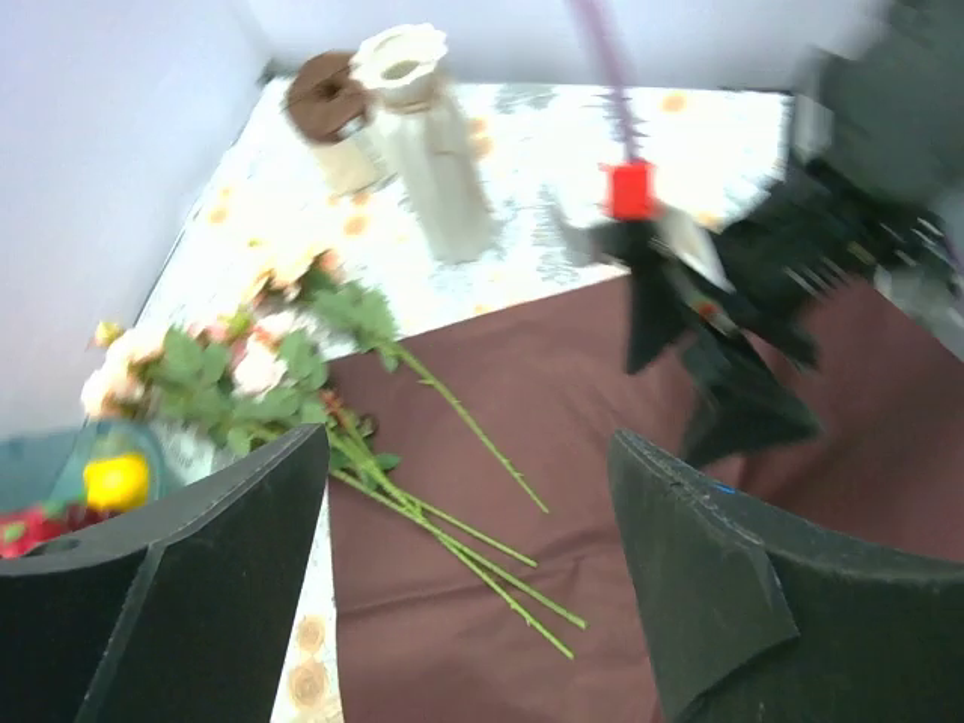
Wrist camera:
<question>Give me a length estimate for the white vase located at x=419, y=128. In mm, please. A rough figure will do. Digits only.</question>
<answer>241</answer>
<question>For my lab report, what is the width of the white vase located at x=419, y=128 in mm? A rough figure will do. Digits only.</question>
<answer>78</answer>
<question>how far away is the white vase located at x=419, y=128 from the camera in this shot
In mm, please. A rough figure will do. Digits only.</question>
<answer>493</answer>
